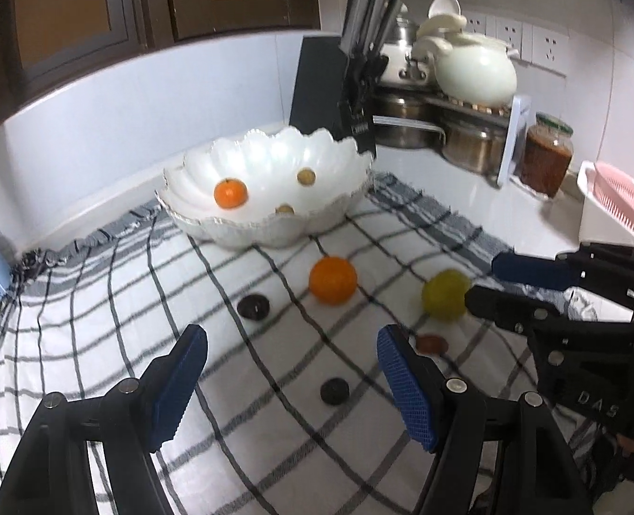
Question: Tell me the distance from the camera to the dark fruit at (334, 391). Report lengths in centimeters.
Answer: 19.4 cm.

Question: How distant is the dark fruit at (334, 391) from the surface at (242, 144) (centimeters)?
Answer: 41.2 cm.

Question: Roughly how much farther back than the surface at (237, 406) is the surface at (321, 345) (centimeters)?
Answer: 4.2 cm.

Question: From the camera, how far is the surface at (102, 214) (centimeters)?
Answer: 37.5 cm.

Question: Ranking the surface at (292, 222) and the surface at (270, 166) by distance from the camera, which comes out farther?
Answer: The surface at (270, 166).

